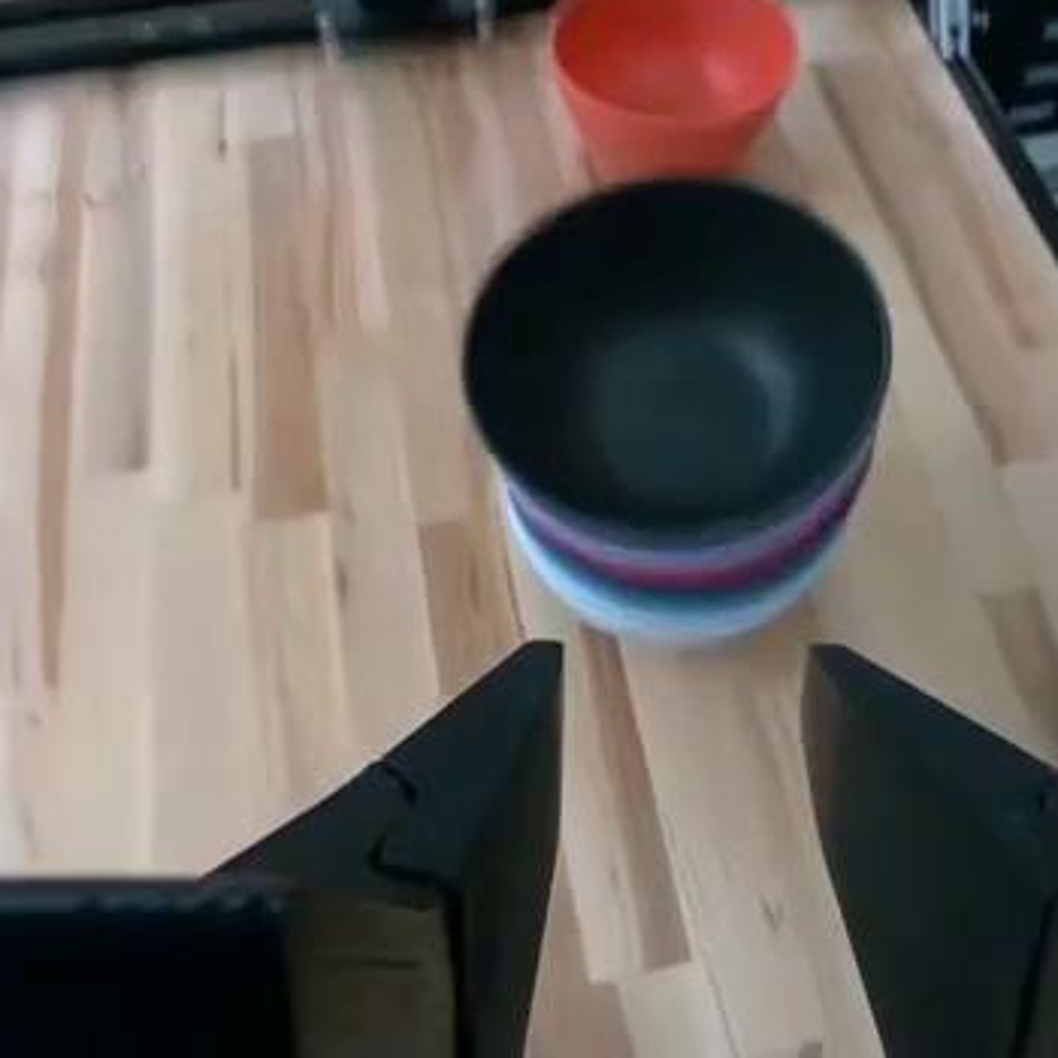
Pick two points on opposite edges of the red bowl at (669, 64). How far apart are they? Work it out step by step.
Actual size ≈ 14.4 cm
Opposite edges: (554, 77), (796, 77)
Apparent size = 796 − 554 = 242 px
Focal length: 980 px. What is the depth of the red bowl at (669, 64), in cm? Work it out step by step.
Depth = focal length × actual size / apparent size = 980 × 14.4 / 242 = 58.3 cm
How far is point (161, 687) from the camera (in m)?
0.463
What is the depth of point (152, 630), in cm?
47.7
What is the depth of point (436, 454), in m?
0.528
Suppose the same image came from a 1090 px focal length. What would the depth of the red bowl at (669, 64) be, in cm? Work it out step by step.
Depth = focal length × actual size / apparent size = 1090 × 14.4 / 242 = 64.9 cm
